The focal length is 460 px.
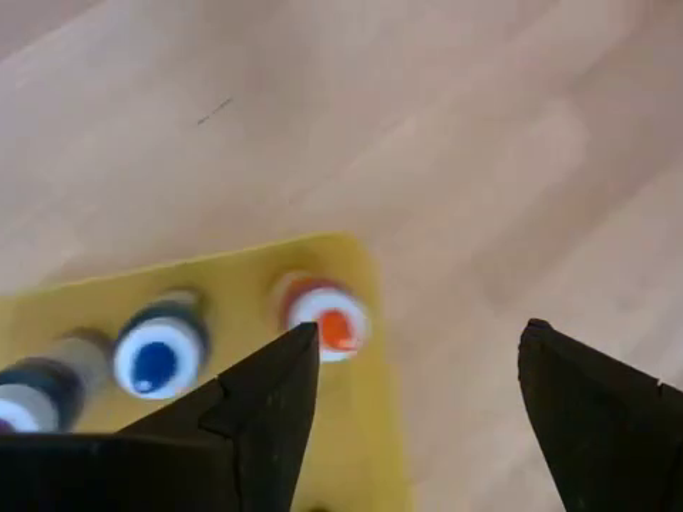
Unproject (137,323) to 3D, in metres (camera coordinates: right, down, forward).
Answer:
(-0.073, 0.024, 0.168)

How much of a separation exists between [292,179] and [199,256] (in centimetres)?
6.7

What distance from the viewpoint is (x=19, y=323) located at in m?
0.23

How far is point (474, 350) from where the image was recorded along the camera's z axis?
30.1cm

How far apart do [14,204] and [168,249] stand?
0.244ft

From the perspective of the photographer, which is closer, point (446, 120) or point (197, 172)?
point (197, 172)

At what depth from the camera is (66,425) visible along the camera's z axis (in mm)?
169

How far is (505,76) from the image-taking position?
29.6cm

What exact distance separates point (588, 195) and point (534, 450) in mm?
185

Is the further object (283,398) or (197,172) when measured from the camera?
(197,172)

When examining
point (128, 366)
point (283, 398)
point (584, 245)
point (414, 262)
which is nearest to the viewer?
point (283, 398)

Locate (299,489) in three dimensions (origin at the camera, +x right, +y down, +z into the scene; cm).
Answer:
(-2.5, 14.1, 27.5)

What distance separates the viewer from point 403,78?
0.28 meters

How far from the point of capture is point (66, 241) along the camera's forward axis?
239mm

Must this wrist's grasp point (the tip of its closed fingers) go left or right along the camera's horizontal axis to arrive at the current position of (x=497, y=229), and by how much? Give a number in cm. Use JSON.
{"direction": "right", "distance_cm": 8.8}

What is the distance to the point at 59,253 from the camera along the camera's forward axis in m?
0.24

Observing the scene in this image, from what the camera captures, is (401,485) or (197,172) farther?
(401,485)

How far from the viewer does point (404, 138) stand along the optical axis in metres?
0.28

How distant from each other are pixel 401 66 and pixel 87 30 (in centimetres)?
17.0

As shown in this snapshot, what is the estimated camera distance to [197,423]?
6.3 centimetres

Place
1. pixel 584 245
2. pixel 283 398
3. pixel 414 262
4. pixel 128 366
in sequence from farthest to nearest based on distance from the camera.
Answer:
pixel 584 245 > pixel 414 262 > pixel 128 366 > pixel 283 398

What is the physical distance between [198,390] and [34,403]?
0.398ft

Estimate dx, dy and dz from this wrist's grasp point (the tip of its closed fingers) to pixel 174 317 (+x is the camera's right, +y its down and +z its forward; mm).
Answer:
(-75, 2, 60)

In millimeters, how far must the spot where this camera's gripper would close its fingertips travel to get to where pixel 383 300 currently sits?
175

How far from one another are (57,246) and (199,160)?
84 millimetres

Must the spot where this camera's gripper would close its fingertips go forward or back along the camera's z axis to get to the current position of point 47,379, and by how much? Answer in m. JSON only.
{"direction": "forward", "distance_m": 0.058}

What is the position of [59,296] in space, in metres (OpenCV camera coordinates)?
(-0.144, 0.021, 0.239)
